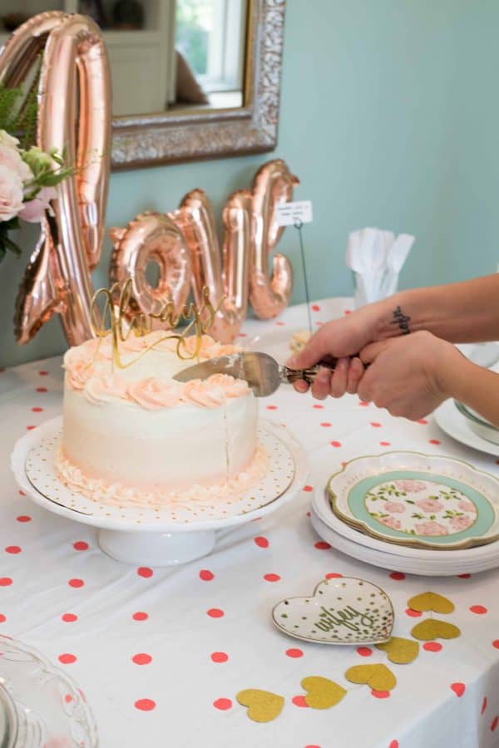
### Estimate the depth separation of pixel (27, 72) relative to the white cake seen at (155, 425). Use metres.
0.38

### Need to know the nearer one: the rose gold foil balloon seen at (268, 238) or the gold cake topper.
gold cake topper

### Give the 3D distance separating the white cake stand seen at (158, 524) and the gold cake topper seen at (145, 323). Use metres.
0.29

